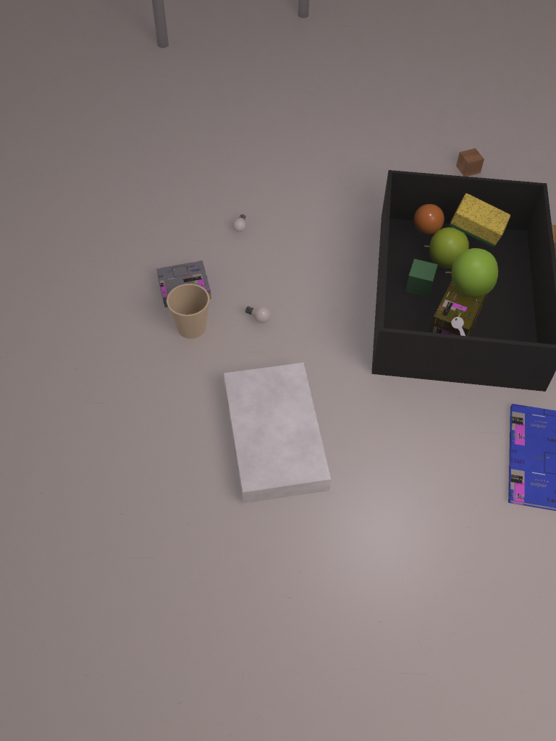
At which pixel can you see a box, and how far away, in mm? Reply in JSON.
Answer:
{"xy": [275, 433], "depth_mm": 1263}

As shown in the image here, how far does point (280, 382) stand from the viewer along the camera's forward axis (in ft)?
4.33

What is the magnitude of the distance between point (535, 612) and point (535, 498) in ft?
0.59

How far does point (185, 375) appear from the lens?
1374 millimetres

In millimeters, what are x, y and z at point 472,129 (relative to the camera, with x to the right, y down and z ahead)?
(439, -546, 1782)

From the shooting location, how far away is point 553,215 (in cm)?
161.9

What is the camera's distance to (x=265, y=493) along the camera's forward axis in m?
1.22

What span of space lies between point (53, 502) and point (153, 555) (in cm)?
18.6

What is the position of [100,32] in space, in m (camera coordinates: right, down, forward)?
(-0.449, -0.856, 2.000)

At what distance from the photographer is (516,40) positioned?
199.2cm

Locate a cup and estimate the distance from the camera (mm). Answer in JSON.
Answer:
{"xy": [188, 305], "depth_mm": 1429}

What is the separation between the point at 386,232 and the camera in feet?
4.64

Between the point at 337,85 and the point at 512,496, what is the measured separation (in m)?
1.11

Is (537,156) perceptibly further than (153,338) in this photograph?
Yes

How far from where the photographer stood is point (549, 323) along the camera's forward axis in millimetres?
1351

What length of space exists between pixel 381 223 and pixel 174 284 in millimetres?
444

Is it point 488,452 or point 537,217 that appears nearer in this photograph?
point 488,452

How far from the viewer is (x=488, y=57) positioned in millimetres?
1948

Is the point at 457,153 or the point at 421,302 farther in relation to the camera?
the point at 457,153
